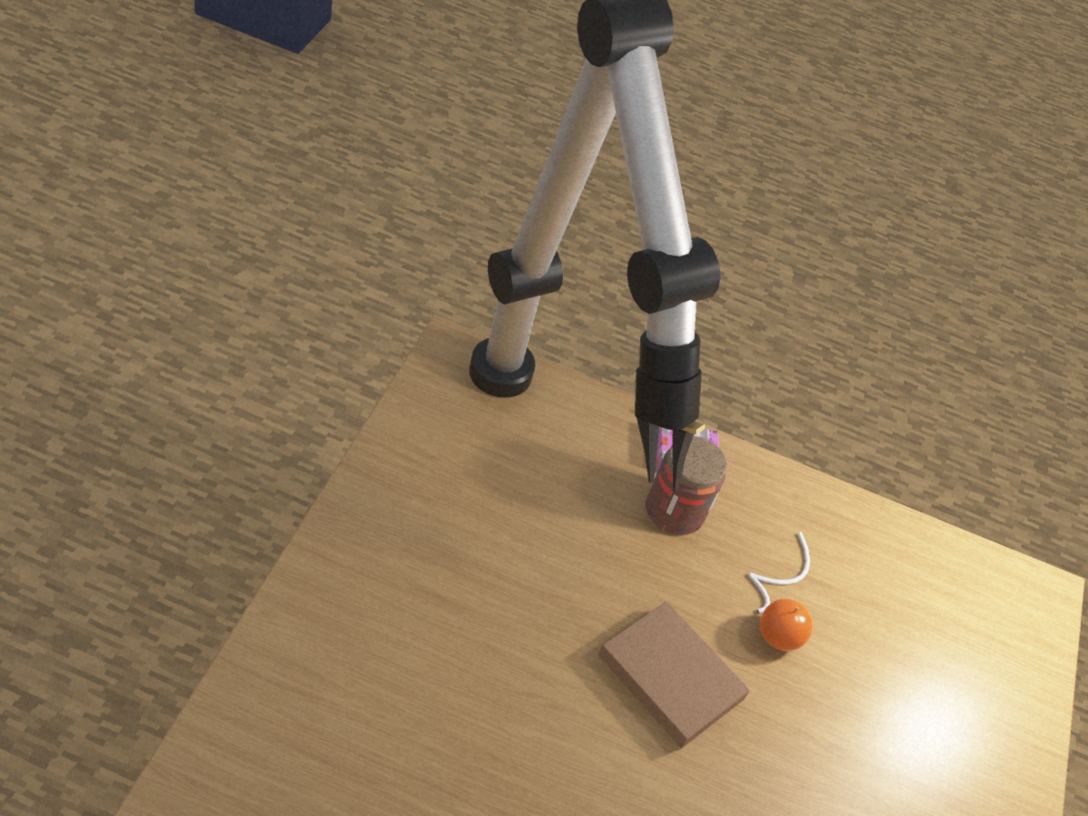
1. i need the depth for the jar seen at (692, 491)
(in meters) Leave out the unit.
1.59
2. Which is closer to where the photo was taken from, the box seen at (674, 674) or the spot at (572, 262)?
box seen at (674, 674)
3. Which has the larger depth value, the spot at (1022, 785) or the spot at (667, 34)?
spot at (1022, 785)
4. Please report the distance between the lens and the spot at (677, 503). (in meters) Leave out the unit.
1.62
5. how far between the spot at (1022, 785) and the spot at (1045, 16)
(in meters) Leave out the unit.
3.15
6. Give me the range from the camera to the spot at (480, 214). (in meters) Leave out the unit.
2.94
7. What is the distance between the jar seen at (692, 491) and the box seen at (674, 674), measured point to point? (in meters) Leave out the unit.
0.23
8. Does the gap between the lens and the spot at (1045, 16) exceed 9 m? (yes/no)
No
